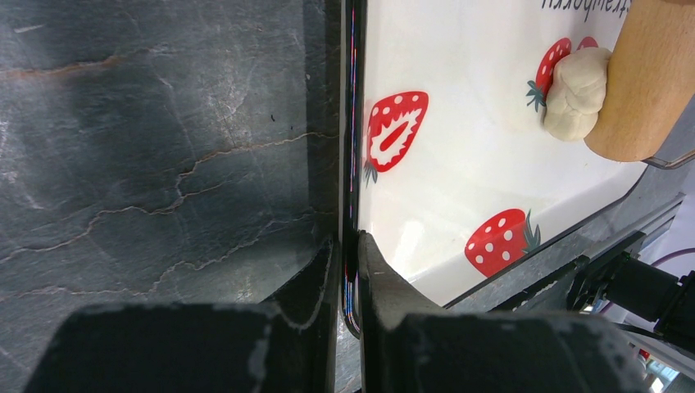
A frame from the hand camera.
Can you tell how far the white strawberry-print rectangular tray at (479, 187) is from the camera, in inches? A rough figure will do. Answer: About 8 in from the camera.
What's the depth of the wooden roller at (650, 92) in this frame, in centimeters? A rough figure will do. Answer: The depth is 17 cm.
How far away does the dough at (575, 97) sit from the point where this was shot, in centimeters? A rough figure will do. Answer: About 19 cm.
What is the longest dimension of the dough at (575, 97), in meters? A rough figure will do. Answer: My estimate is 0.05 m.
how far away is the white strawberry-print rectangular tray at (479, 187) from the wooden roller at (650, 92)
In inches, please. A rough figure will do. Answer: It comes to 4 in.
